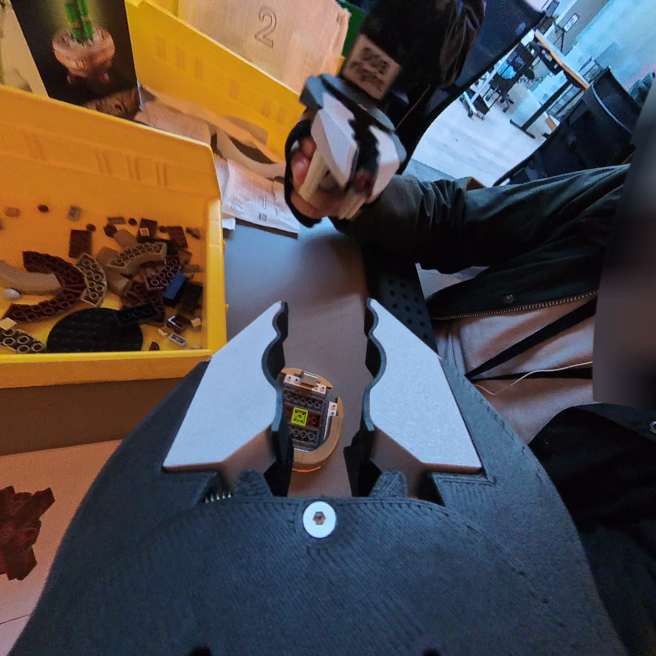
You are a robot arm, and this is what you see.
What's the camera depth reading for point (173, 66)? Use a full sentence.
Point (173, 66) sits 36.6 centimetres from the camera.

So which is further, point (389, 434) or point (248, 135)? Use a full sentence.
Comparing point (389, 434) with point (248, 135), the object at greater depth is point (248, 135).

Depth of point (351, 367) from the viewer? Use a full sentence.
Point (351, 367) is at a depth of 35.0 centimetres.

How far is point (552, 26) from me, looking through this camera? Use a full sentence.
The z-distance from the camera to point (552, 26) is 398.4 centimetres.

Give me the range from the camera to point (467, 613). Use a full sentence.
The camera sees point (467, 613) at a depth of 4.0 centimetres.

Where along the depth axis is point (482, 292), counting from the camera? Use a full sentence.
From the viewpoint of this photo, point (482, 292) is 42.1 centimetres away.

